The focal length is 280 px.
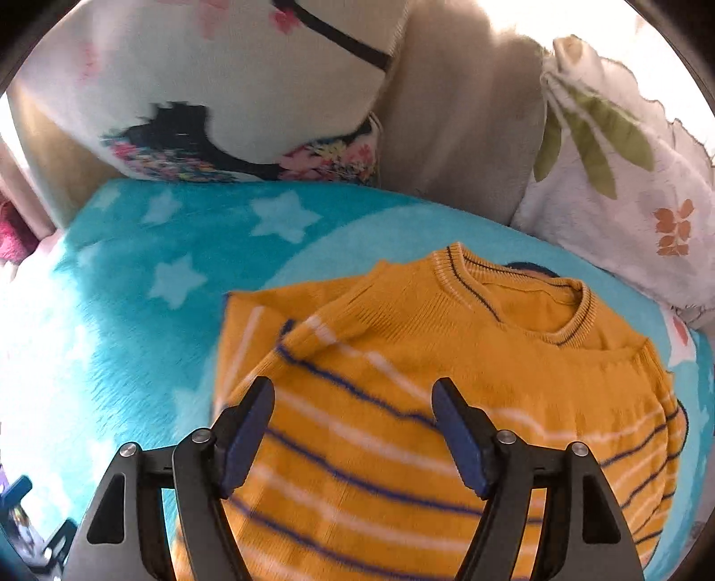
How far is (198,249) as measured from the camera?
0.198m

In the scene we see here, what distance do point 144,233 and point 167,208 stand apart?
35 millimetres

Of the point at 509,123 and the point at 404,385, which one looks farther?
the point at 509,123

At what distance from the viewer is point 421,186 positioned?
26.7 centimetres

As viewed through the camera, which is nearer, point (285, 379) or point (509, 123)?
point (285, 379)

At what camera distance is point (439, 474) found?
107mm

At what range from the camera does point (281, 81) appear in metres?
0.110

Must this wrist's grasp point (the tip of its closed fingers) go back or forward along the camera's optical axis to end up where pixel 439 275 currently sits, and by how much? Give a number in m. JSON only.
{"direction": "forward", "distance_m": 0.038}

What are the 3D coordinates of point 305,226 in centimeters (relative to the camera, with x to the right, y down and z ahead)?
(-3.8, -6.4, 20.9)

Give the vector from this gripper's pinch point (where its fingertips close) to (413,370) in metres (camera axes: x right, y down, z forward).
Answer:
(0.029, -0.005, 0.005)

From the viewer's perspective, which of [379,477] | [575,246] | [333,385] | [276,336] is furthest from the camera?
[575,246]

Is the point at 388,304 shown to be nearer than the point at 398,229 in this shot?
Yes

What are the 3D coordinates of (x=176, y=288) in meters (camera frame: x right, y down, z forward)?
(-0.139, -0.015, 0.184)

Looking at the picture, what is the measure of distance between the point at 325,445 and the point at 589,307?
222 millimetres

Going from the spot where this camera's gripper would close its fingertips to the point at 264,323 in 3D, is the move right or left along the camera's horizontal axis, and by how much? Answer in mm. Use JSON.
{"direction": "left", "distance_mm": 52}

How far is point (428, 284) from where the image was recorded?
0.160m

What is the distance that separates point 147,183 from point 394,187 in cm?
29.6

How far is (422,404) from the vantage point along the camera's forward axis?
124mm

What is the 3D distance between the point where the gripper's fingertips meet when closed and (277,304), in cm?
6.7

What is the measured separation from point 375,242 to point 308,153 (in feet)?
0.288

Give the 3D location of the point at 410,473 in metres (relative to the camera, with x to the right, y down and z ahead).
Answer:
(0.026, 0.076, 0.108)

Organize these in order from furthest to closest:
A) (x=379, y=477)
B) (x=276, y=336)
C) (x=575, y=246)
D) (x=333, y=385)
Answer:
(x=575, y=246) → (x=276, y=336) → (x=333, y=385) → (x=379, y=477)

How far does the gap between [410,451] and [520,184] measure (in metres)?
0.239

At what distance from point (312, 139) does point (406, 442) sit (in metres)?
0.199

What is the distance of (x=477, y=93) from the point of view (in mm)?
152

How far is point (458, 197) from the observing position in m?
0.260

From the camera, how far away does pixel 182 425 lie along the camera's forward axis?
14.1 centimetres
